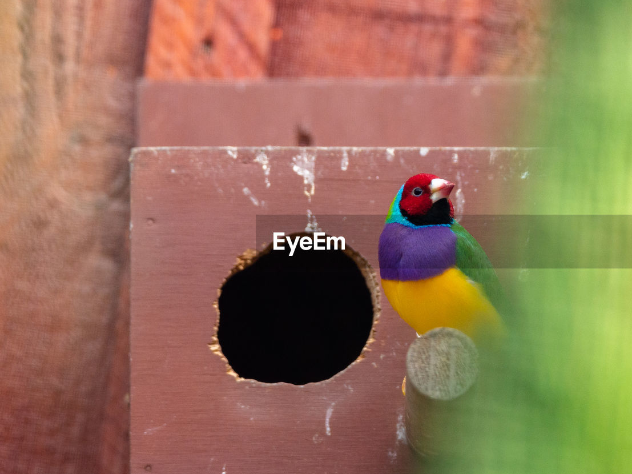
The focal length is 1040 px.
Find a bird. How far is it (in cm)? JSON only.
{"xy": [436, 262], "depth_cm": 51.2}
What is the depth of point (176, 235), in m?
0.50
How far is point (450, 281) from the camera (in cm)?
51.1
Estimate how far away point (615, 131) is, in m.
0.24
